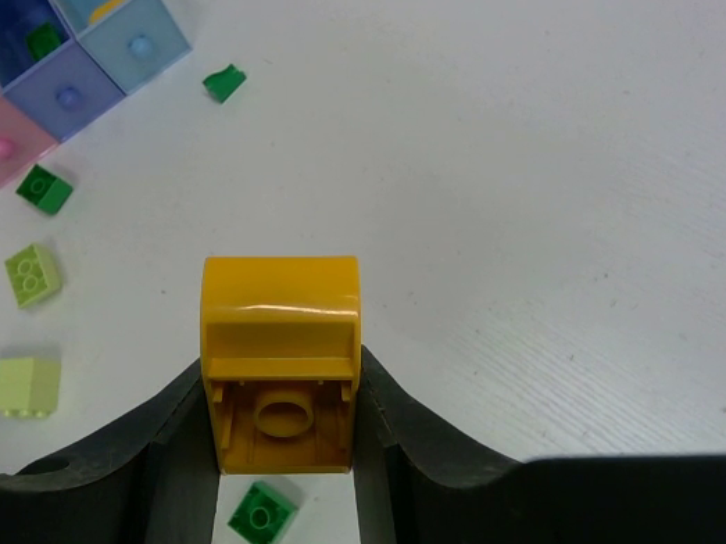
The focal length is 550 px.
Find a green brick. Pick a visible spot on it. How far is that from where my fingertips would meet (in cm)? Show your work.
Where the fingertips would meet: pixel (288, 360), depth ≈ 14.9 cm
Green brick: pixel (264, 515), depth ≈ 35.1 cm
Forward = object depth - fingertip depth = 35.1 - 14.9 = 20.2 cm
Right of the fingertips ≈ -2.3 cm
Down from the fingertips ≈ 12.6 cm
Distance = √(forward² + right² + down²) = √(20.2² + (-2.3)² + 12.6²) = 23.9 cm
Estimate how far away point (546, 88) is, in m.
0.403
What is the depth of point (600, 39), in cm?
40.3
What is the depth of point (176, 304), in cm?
42.5
